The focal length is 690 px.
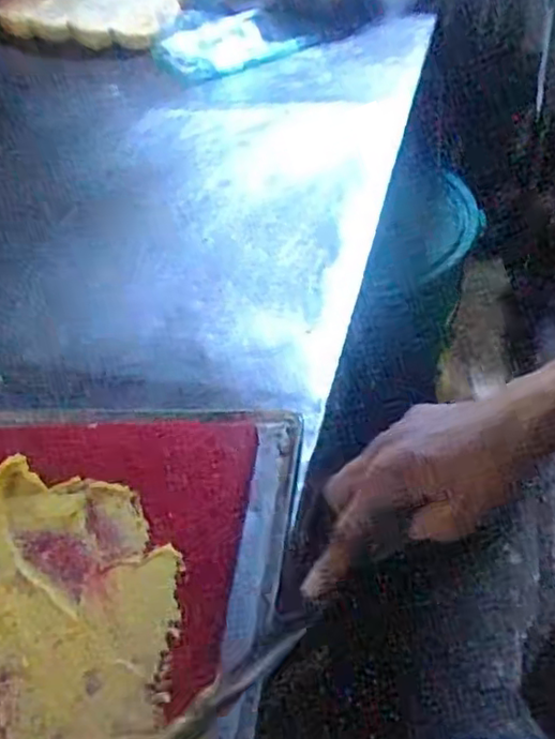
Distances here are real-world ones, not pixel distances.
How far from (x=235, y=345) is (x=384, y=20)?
0.787 metres

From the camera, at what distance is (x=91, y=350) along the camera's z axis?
26.87 inches

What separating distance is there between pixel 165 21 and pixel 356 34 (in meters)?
0.331

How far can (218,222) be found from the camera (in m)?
0.818

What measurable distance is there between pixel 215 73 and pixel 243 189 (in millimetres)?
320

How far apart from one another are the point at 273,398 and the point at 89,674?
0.866 feet

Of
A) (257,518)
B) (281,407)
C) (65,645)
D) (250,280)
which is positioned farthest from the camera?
(250,280)

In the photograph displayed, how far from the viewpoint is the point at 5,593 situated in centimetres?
48.3

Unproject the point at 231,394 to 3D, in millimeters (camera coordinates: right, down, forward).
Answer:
(-40, 22, 617)

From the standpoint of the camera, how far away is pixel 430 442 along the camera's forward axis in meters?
0.392

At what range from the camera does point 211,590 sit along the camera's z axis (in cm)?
46.5

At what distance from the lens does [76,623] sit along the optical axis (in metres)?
0.459

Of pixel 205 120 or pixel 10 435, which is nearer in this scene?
pixel 10 435

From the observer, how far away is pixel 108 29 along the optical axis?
47.29 inches

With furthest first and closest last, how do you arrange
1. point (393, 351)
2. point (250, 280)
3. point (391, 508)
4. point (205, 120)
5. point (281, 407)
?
point (393, 351)
point (205, 120)
point (250, 280)
point (281, 407)
point (391, 508)

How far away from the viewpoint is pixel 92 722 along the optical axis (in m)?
0.417

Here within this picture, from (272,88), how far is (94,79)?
0.304m

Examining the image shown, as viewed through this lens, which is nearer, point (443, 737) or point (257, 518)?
point (257, 518)

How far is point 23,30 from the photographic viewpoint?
1.193 metres

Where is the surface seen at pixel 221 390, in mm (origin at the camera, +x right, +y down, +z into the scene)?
(-50, 18, 621)

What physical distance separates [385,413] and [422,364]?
0.117 metres

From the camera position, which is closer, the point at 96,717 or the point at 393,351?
the point at 96,717

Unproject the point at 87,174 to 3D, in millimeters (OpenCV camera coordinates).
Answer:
(-245, -253, 899)
